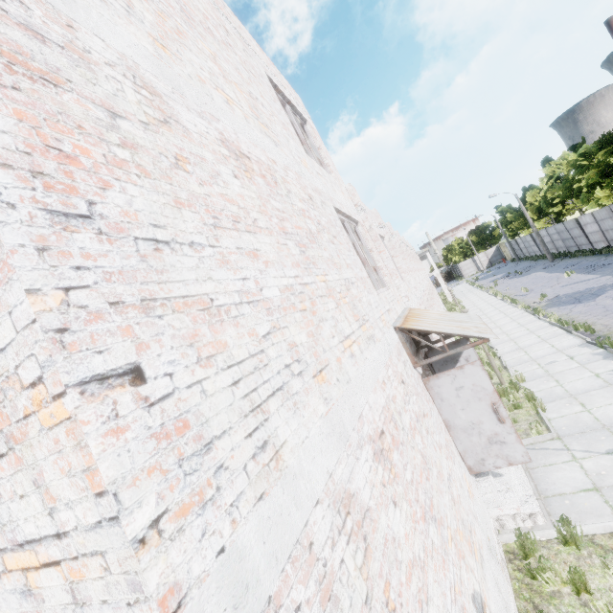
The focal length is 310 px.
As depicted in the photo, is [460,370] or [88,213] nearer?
[88,213]

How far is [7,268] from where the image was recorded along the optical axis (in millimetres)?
1129

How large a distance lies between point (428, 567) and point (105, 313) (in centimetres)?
348

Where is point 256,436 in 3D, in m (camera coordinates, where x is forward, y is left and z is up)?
(1.75, 0.29, -0.74)

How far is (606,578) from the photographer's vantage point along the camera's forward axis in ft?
15.3

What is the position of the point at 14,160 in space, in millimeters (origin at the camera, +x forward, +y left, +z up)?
(1281, 1219, 611)

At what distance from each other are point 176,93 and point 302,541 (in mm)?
3617

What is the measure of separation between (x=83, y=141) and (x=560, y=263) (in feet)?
135

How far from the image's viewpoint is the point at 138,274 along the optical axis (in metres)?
1.55

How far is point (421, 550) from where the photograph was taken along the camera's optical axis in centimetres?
290

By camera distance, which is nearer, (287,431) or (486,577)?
(287,431)

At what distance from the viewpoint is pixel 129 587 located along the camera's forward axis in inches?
42.1

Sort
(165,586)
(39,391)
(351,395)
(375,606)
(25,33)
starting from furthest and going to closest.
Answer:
1. (351,395)
2. (375,606)
3. (25,33)
4. (39,391)
5. (165,586)

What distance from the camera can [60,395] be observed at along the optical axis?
1.09m

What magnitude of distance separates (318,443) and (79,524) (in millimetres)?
1449

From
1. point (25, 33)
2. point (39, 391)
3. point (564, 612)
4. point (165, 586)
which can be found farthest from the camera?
point (564, 612)

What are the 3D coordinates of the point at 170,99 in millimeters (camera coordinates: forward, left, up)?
(2645, 1178, 1789)

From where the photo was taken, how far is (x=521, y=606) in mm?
4840

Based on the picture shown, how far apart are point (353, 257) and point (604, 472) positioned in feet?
22.7

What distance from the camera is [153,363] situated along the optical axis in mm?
1407

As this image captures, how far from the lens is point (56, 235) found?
129 centimetres

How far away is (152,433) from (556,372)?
554 inches
